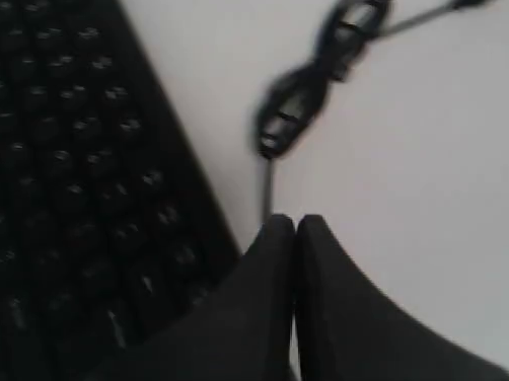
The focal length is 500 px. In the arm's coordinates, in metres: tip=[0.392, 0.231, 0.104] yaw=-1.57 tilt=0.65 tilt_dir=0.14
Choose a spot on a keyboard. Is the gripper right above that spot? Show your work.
Keyboard: pixel (99, 239)
Spot straight below the gripper: (314, 283)
Error right in the picture ≈ -0.098 m
Error up in the picture ≈ 0.018 m
Picture right, in the arm's axes = (cos(yaw), sin(yaw)) = (cos(-1.57), sin(-1.57)) = (0.001, -1.000)
Picture up, in the arm's axes = (-sin(yaw), cos(yaw)) = (1.000, 0.001)
Move = error right * picture right + error up * picture up = -0.098 * (0.001, -1.000) + 0.018 * (1.000, 0.001) = (0.018, 0.098) m
New position = tip + move = (0.392, 0.231) + (0.018, 0.098) = (0.410, 0.329) m
Distance to move = sqrt(0.018^2 + 0.098^2) = 0.100 m
Lined up (within 0.02 m)? 0.100 >= 0.02, so no
